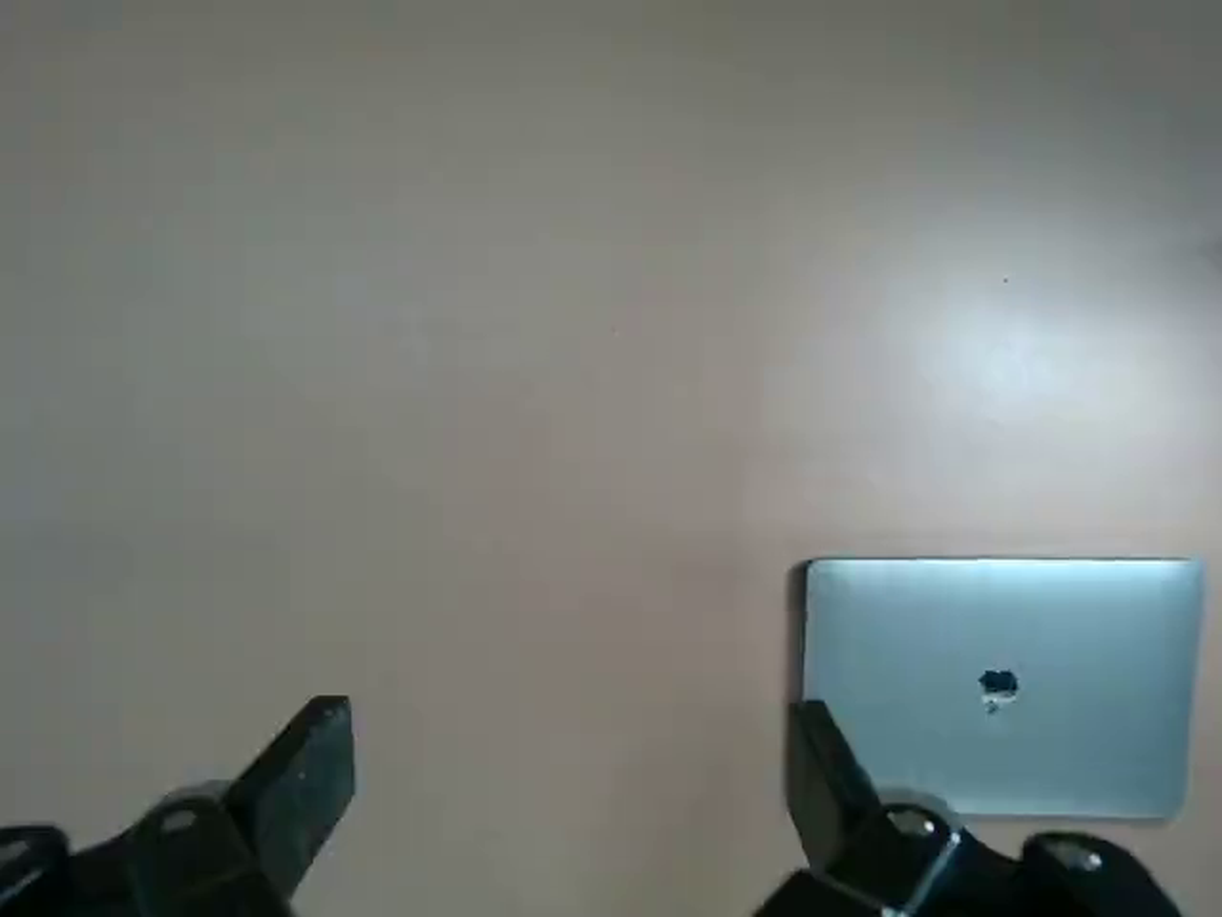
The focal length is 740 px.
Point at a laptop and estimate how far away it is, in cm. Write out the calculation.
Location: (1007, 686)
Edge pixels: (999, 815), (1004, 561)
Apparent size = sqrt((1004 - 999)^2 + (815 - 561)^2) = 254 px
Physical size: about 20.5 cm
Depth = focal length * physical size / apparent size = 740 * 20.5 / 254 = 59.7 cm
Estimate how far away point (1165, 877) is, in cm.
58.9
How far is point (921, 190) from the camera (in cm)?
53.2
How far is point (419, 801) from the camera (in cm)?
60.2
